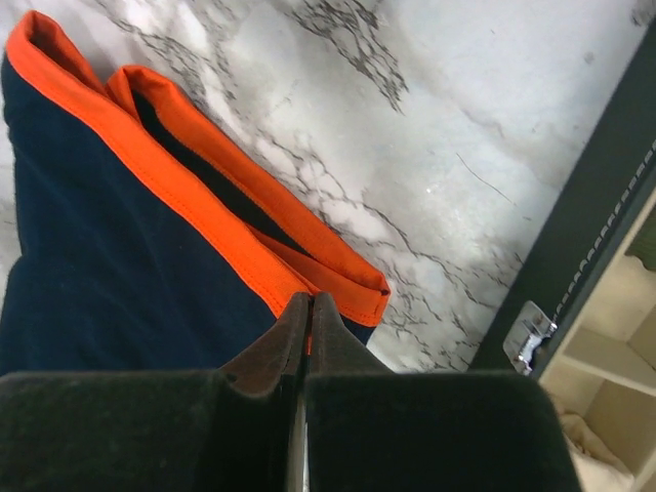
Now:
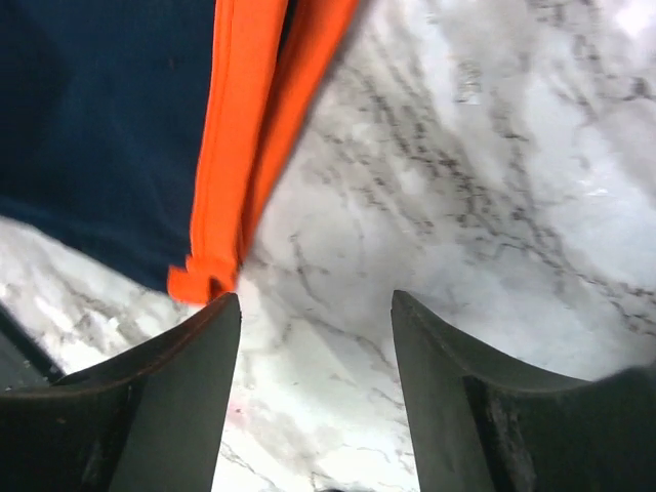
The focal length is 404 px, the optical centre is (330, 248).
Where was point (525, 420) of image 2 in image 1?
on the gripper
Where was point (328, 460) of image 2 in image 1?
out of view
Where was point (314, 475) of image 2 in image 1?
out of view
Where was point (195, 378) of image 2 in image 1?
on the gripper
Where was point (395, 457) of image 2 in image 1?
out of view
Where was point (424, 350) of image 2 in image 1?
on the gripper
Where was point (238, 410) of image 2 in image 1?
out of view
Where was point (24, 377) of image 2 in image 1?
out of view
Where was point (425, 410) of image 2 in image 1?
on the gripper
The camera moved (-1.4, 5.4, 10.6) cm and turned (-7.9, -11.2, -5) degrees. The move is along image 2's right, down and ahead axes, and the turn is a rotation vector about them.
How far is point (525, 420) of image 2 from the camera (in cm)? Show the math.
Match in image 1: it moves with the camera, so can't triangulate
Depth ≈ 4.8 cm
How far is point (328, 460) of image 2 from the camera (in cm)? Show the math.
Match in image 1: out of view, so can't triangulate
Depth ≈ 20.6 cm
